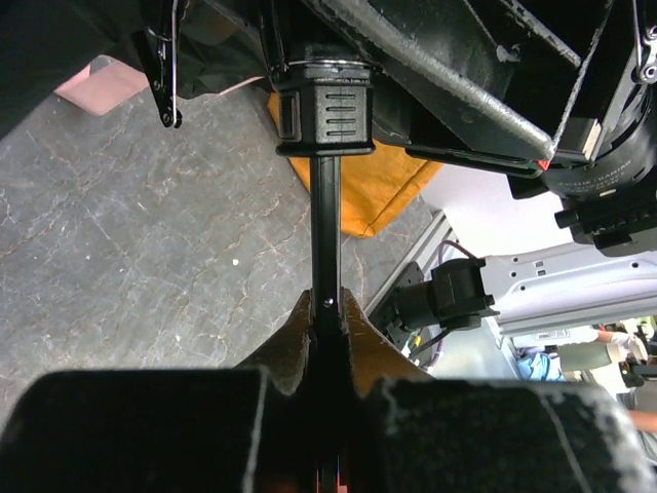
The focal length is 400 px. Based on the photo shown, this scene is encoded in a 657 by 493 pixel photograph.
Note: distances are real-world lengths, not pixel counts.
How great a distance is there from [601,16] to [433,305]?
466 mm

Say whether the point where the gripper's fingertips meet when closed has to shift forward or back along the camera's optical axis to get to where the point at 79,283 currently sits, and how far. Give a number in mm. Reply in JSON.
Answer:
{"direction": "forward", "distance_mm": 151}

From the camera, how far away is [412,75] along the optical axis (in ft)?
0.275

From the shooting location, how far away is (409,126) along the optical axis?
12.0 centimetres

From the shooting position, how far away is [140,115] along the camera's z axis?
379mm

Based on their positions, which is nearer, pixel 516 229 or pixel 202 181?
pixel 202 181

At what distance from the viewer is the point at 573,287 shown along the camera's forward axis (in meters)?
0.449

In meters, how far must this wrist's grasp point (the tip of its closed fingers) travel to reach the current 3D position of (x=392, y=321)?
0.432

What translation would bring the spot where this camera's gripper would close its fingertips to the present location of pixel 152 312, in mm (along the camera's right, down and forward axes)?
(-150, 35, 185)

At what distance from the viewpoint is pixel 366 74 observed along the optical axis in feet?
0.276

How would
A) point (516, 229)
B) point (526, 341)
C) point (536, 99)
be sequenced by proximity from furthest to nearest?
1. point (526, 341)
2. point (516, 229)
3. point (536, 99)

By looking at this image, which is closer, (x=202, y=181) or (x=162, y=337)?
(x=162, y=337)

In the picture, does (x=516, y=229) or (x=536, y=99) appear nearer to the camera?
(x=536, y=99)

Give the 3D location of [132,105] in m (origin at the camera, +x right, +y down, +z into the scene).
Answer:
(-0.190, -0.134, 0.376)

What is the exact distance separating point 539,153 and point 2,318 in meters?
0.321

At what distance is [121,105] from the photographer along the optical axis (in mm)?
367

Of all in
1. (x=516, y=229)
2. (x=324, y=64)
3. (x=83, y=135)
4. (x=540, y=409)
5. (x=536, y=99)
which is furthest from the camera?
(x=516, y=229)

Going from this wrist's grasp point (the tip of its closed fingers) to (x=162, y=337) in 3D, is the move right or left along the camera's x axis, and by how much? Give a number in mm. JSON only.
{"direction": "left", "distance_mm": 142}

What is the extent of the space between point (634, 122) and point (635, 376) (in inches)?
56.04

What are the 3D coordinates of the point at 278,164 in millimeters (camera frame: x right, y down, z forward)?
(-70, -104, 504)

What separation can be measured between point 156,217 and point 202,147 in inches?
4.04

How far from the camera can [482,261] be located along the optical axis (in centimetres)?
49.6

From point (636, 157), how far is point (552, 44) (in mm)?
114

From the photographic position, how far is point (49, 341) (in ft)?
0.906

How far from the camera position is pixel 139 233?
346 millimetres

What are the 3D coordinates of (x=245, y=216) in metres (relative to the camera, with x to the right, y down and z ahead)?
(-0.097, -0.034, 0.441)

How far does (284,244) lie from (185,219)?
0.125 meters
